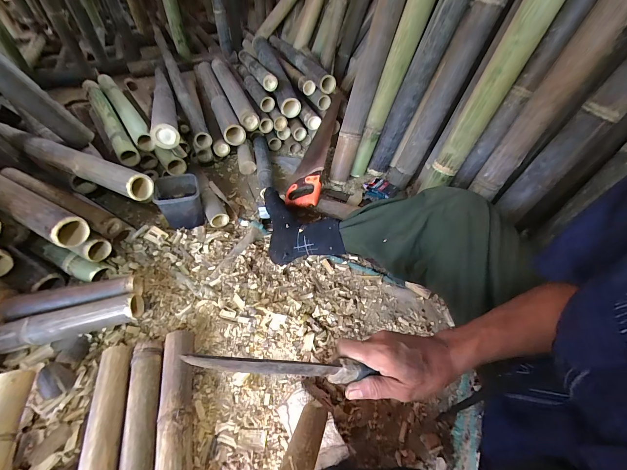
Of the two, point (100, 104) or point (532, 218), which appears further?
point (100, 104)

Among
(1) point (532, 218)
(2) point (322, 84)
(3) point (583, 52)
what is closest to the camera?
(3) point (583, 52)

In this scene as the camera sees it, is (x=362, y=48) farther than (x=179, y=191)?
Yes

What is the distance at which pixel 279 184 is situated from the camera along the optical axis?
3.032 feet

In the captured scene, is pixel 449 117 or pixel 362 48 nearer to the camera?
pixel 449 117

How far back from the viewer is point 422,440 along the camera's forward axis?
47.9cm

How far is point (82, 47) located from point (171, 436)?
1.994m

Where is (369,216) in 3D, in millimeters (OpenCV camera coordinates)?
(122, -41, 598)

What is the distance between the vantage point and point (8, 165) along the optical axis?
2.497ft

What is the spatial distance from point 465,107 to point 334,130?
436 millimetres

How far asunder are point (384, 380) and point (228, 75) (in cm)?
123.2

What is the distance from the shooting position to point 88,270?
2.051ft

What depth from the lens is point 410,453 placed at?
0.473 metres

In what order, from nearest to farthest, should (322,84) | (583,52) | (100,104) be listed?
(583,52), (322,84), (100,104)

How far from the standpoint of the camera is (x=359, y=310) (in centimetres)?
65.2

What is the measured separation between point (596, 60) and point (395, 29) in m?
0.453

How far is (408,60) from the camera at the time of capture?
2.573 ft

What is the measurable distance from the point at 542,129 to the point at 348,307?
0.574 metres

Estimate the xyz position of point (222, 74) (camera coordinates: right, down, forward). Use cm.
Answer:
(-39.1, -68.6, 118.0)

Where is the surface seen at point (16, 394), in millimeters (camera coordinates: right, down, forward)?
(-456, 245, 423)

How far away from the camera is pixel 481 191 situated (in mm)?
681

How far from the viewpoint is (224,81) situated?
113.1 centimetres

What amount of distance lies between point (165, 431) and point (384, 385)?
372mm
